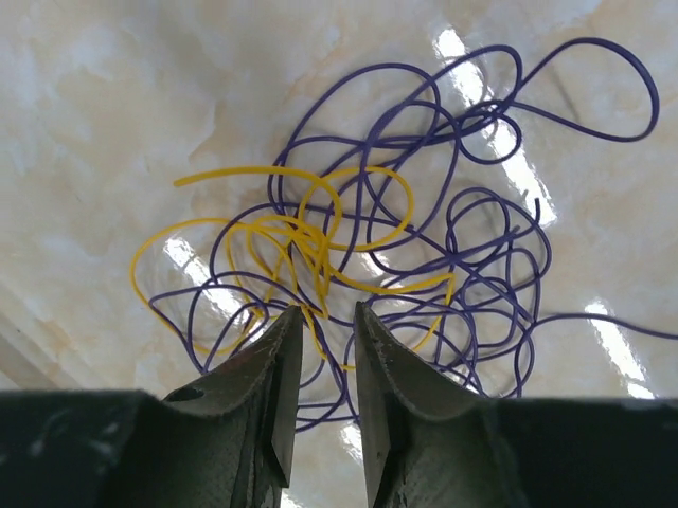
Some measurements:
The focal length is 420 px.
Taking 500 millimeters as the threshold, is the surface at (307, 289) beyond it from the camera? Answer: no
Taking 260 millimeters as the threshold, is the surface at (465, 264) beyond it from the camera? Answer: no
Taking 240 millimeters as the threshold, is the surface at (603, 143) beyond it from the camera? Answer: no
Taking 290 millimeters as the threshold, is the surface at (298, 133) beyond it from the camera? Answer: no
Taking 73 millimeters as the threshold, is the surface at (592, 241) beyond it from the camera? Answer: yes
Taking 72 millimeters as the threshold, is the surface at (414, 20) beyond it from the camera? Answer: yes
